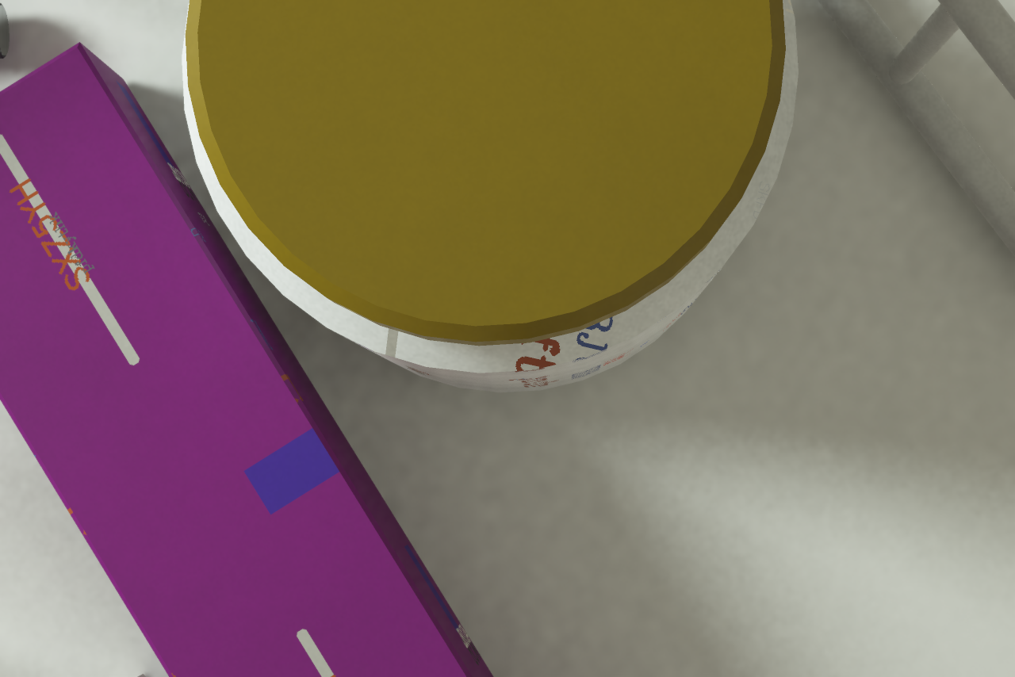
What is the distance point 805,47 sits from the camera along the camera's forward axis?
42.9cm

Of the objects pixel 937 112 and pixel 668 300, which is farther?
pixel 937 112

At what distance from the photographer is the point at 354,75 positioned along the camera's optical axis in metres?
0.305

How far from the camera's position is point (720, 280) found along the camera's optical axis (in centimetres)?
42.8

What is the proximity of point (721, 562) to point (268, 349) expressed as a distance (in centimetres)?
9.7

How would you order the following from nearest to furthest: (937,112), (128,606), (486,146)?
(486,146) → (128,606) → (937,112)

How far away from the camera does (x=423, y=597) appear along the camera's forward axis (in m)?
0.387

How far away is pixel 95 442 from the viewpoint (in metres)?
0.388

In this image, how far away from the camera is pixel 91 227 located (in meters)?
0.390

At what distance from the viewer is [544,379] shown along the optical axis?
369mm

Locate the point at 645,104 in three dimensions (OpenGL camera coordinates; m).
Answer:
(0.018, 0.031, -0.303)

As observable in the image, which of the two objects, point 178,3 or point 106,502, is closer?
point 106,502

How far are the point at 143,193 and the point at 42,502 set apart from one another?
0.072 m

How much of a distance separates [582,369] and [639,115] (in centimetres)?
7.2

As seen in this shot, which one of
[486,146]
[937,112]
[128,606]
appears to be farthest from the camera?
[937,112]

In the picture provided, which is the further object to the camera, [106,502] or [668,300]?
[106,502]

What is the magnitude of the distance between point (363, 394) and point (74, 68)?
0.271ft

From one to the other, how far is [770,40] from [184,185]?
0.151 metres

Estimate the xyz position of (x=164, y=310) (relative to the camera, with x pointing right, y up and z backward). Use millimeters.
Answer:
(-59, 5, -389)

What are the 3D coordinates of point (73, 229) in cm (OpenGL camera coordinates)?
(-7.5, 1.9, -39.0)

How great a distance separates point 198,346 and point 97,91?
47mm

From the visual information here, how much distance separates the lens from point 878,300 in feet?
1.400

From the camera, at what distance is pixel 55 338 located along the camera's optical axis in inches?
15.33
